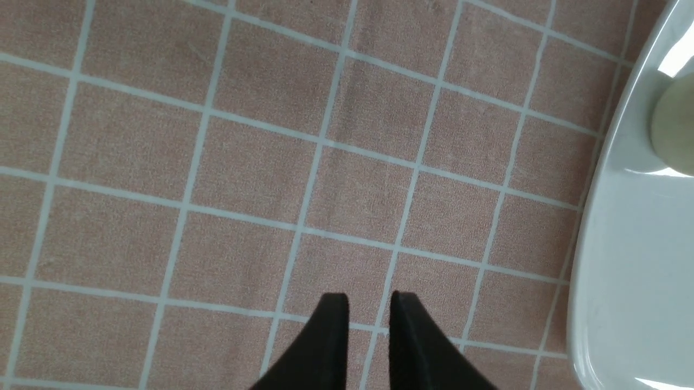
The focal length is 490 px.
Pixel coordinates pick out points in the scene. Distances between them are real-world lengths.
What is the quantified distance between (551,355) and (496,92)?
0.143 metres

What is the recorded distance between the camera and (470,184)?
0.236 meters

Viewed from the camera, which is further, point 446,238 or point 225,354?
point 446,238

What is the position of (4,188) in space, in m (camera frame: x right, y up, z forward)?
(-0.126, 0.005, 0.179)

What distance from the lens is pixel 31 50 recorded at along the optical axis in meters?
0.177

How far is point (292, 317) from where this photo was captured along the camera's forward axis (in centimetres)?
21.7

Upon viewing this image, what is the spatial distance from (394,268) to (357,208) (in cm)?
3.5

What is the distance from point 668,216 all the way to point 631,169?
3.9cm

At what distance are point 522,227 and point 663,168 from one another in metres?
0.087

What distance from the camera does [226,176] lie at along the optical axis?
0.202 meters

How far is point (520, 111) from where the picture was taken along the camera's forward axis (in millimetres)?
240

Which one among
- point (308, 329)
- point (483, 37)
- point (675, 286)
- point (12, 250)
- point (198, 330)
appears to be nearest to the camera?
point (308, 329)

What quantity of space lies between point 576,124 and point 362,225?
0.124m

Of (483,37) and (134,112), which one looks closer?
(134,112)

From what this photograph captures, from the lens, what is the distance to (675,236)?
10.69 inches

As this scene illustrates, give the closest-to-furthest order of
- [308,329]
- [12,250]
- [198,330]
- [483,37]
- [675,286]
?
[308,329], [12,250], [198,330], [483,37], [675,286]

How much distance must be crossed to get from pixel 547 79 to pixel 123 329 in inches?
8.79

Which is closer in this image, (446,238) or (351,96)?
(351,96)

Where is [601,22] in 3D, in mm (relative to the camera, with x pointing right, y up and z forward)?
(127, 90, 248)

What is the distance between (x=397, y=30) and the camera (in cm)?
21.7

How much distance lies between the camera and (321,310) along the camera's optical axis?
4.06 inches

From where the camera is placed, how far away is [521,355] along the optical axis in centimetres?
25.8

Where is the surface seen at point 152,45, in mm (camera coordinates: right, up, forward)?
(-75, 60, 188)
